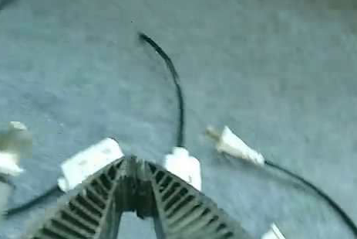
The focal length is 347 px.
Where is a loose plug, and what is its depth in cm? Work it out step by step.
Position in the image: (233, 144)
Edge pixels: (208, 127), (253, 163)
Size in the image = sqrt((253 - 208)^2 + (163 - 127)^2) = 58 px
True size ≈ 5.0 cm
Distance = focal length * true size / size in the image = 347 * 5.0 / 58 = 29.9 cm
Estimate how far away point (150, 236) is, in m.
0.283
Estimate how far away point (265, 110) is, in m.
0.321
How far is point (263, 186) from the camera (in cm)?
30.0
